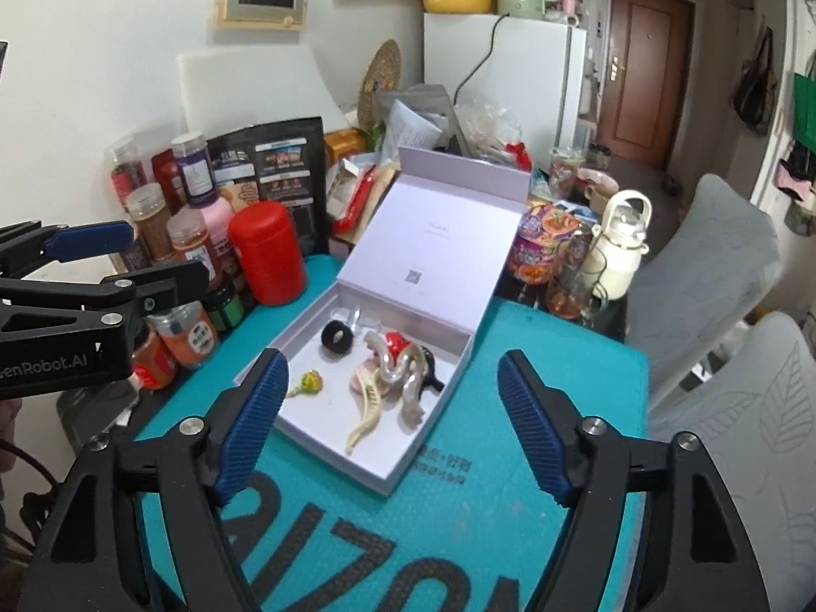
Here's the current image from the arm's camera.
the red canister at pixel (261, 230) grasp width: 0.099m
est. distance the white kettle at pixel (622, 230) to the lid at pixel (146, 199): 0.715m
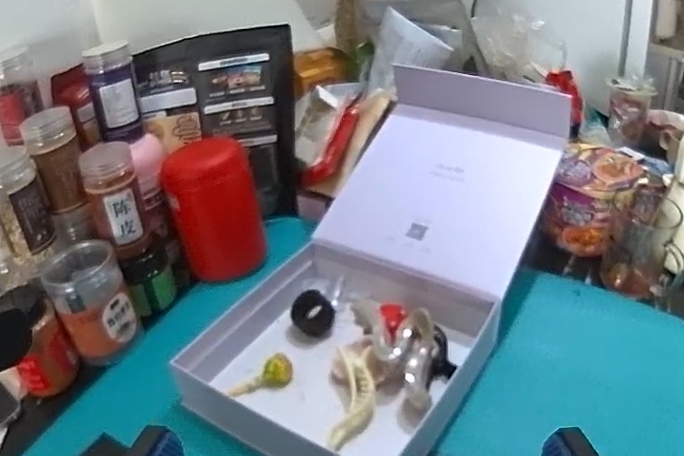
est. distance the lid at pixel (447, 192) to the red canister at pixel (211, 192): 0.256m
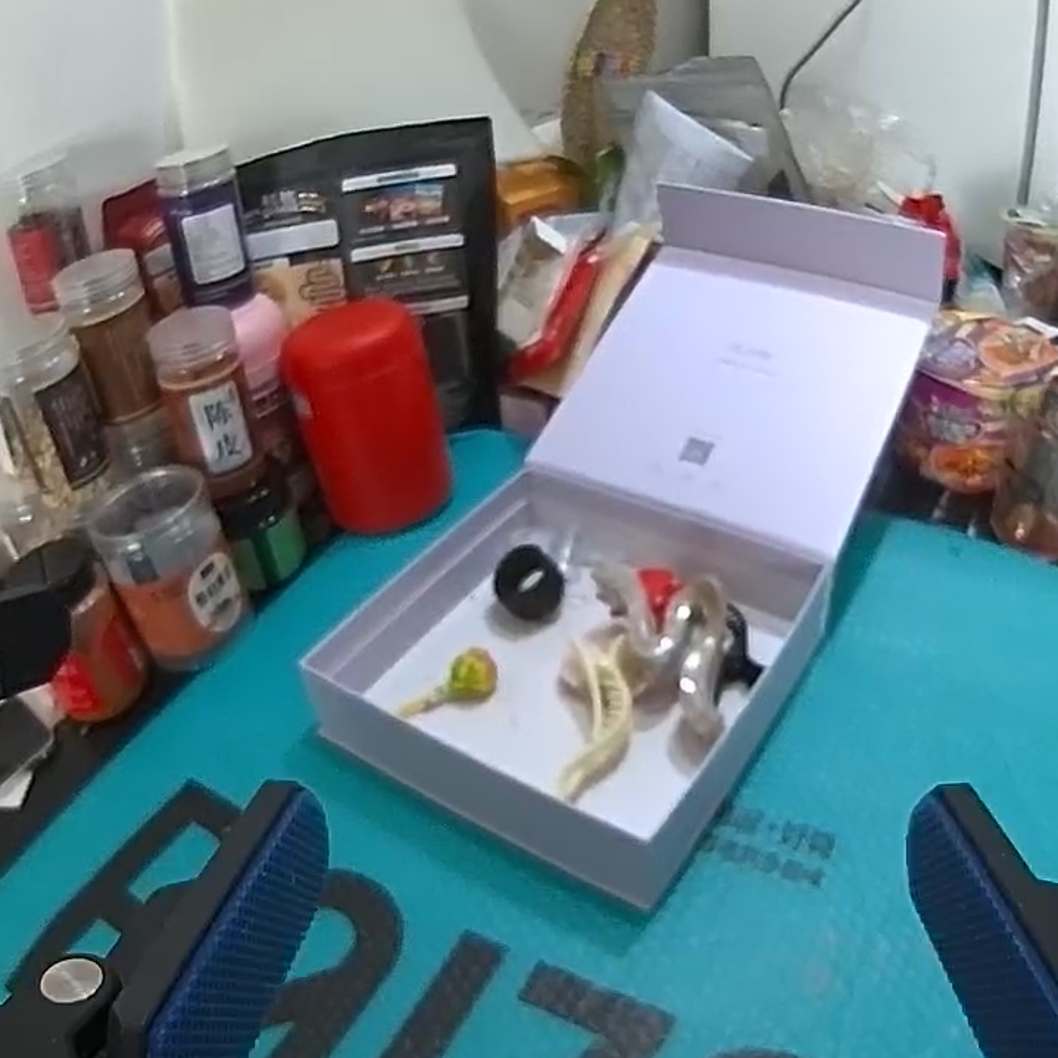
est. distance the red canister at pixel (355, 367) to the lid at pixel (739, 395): 0.257m
